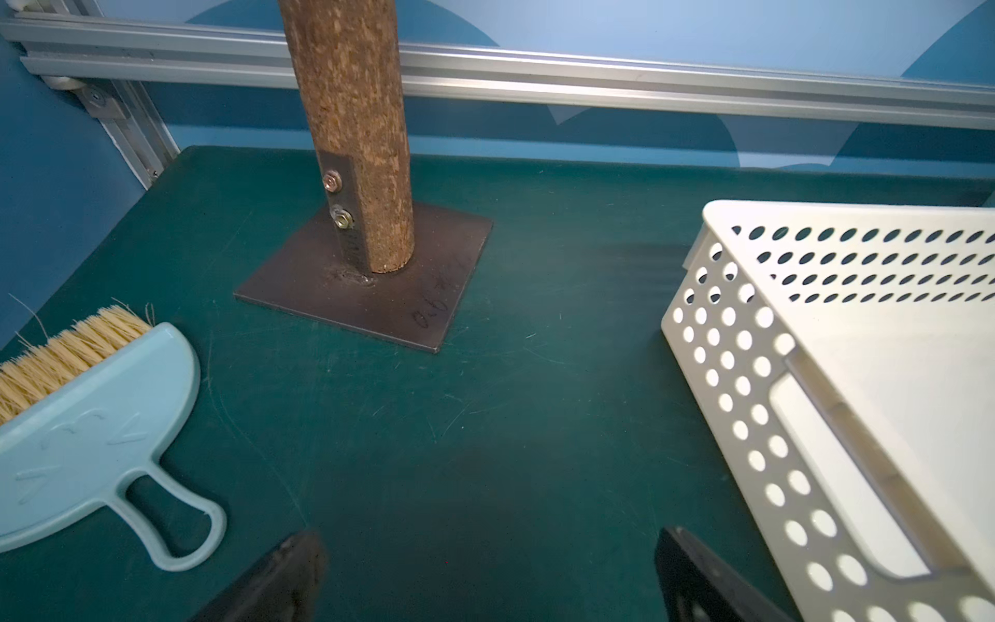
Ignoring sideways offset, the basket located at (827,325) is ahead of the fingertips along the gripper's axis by 16.0 centimeters.
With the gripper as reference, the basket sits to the right.
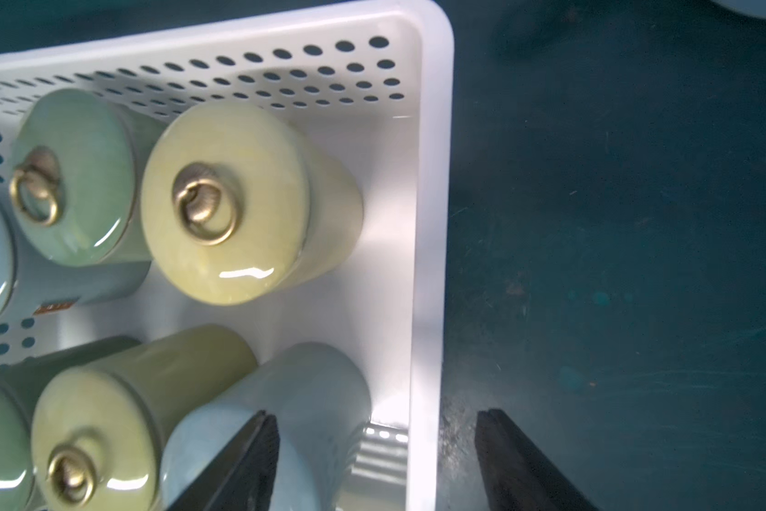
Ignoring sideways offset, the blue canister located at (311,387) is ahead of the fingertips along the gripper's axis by 5.3 centimeters.
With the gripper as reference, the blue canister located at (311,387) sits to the left.
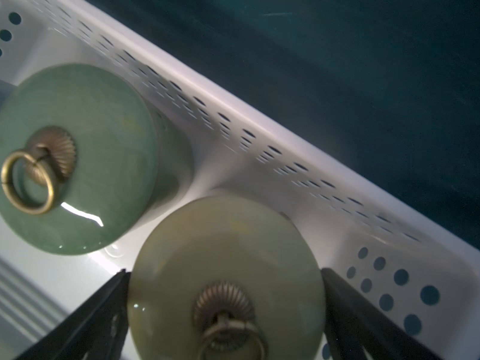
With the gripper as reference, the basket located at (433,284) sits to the right.
